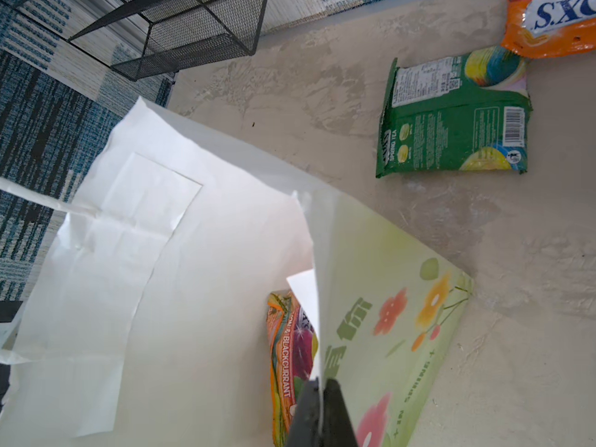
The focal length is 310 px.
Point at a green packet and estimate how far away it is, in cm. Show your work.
Pixel: (457, 107)
Edge pixels: (451, 56), (454, 169)
Size in the image = √((454 - 451)² + (169 - 56)²) = 113 px
True size ≈ 12.0 cm
Distance = focal length · true size / size in the image = 310 · 12.0 / 113 = 32.9 cm
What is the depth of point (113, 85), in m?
0.666
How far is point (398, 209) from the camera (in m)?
0.351
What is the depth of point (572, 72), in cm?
29.7
